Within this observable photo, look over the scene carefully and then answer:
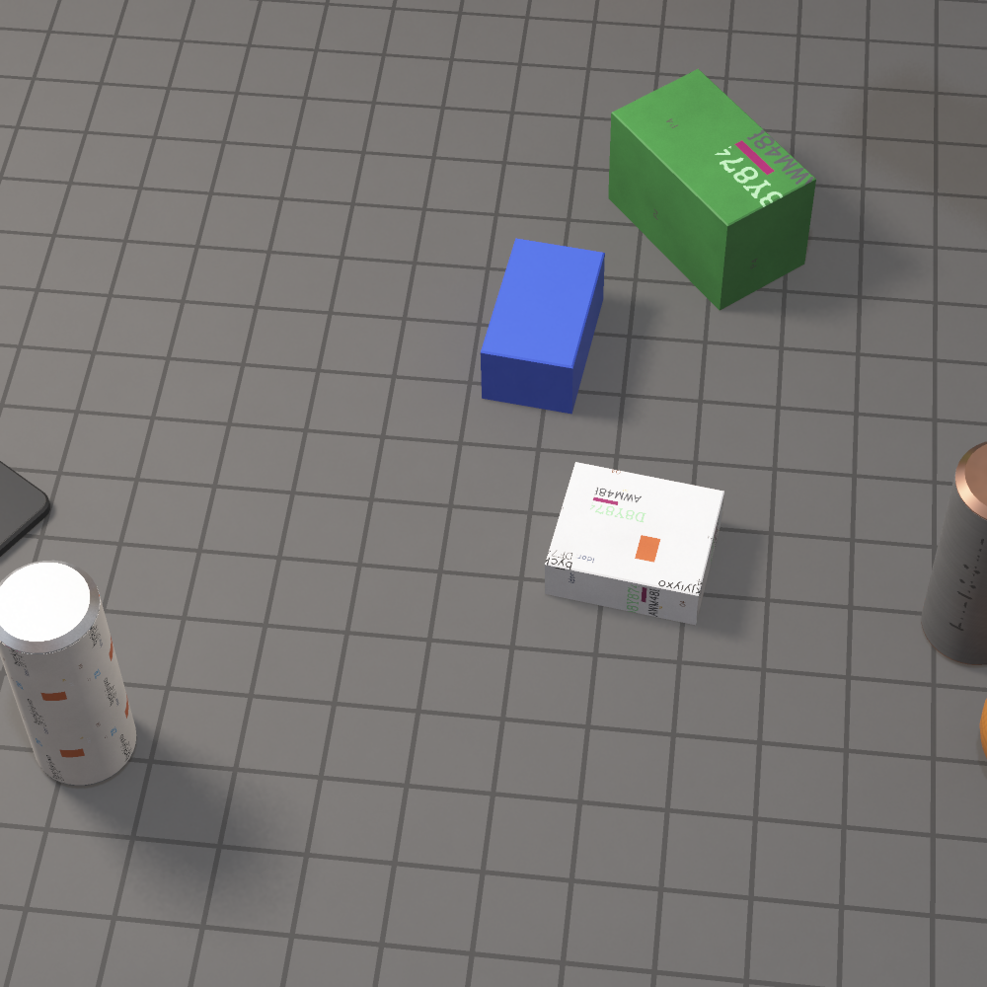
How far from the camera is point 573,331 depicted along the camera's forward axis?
1.312m

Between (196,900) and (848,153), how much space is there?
631 mm

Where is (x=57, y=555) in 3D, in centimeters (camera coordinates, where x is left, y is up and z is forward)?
(24.0, -3.4, 127.9)

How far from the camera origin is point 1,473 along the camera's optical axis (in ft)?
4.273

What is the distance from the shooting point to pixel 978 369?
134.7cm

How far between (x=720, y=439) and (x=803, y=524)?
7.4 centimetres

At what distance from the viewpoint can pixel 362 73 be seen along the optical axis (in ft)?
4.925

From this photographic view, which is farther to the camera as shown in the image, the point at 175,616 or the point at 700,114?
the point at 700,114

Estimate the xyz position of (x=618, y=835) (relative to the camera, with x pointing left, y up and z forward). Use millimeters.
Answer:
(-63, -172, 1170)

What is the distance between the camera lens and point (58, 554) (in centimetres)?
127.9

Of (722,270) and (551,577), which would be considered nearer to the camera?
(551,577)

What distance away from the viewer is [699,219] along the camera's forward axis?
4.403 feet

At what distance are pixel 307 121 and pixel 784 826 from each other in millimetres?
571

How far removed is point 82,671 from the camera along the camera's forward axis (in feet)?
3.642

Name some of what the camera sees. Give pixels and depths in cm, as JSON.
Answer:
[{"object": "box", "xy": [634, 543], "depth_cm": 124.1}, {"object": "can", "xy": [65, 672], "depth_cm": 110.3}]

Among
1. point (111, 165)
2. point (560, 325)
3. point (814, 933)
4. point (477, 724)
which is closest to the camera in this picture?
point (814, 933)

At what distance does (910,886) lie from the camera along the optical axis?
45.31 inches

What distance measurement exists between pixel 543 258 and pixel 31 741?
1.341ft
